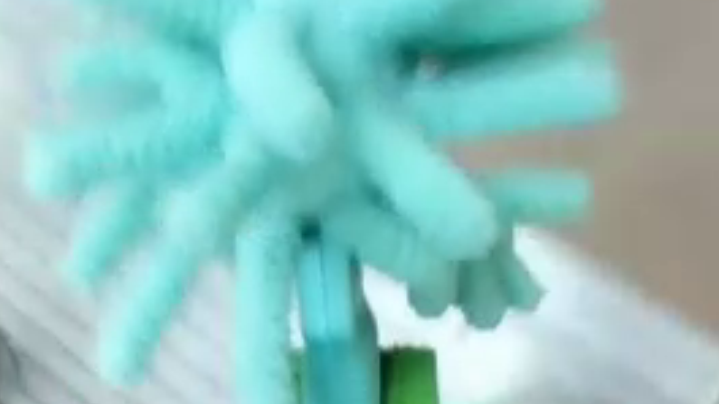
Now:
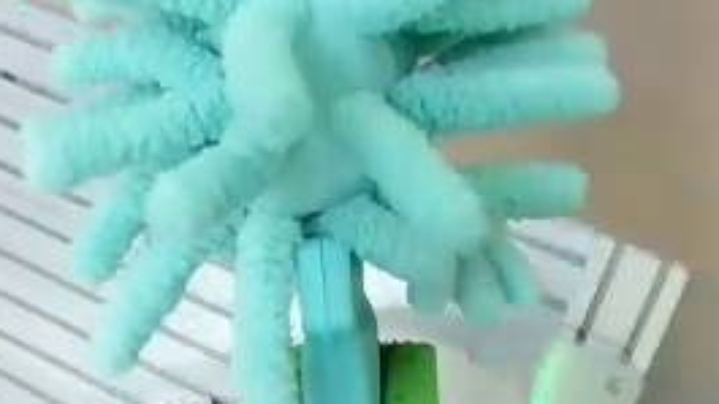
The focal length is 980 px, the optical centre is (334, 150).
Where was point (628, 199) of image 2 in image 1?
out of view
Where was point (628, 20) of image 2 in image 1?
out of view
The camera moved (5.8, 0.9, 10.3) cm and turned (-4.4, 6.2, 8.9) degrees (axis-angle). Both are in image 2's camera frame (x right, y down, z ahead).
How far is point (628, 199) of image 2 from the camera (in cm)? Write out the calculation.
In image 1: out of view, so can't triangulate
Depth ≈ 41.3 cm
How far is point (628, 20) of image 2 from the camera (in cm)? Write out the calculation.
In image 1: out of view, so can't triangulate
Depth ≈ 40.2 cm
